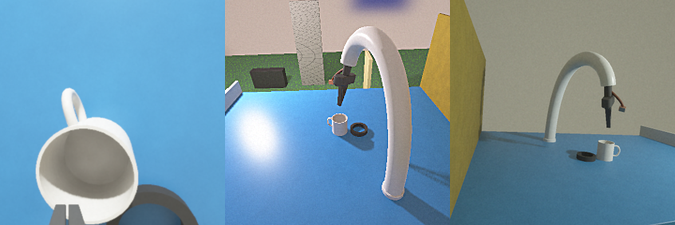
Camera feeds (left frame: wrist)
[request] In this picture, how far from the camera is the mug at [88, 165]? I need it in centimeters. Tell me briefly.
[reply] Close to 27.7 centimetres.
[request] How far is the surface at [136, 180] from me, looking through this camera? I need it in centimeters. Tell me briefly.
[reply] The surface at [136, 180] sits about 18.3 centimetres away.
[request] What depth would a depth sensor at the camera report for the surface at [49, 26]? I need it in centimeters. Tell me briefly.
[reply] Somewhere near 27.6 centimetres.
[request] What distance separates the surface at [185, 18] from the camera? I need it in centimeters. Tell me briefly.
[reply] 27.2 centimetres or so.
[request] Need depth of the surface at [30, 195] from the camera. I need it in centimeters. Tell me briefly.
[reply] Roughly 28.5 centimetres.
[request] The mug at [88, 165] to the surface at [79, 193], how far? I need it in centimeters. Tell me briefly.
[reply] That's roughly 4.5 centimetres.
